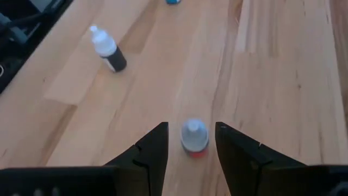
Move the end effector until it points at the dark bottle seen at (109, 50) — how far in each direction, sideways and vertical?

2.8 inches to the left and 1.6 inches up should do it.

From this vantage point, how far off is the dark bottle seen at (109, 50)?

The camera is 6.1 inches from the dark bottle seen at (109, 50).

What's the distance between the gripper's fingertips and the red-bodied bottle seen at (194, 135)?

I estimate 0.2 inches.

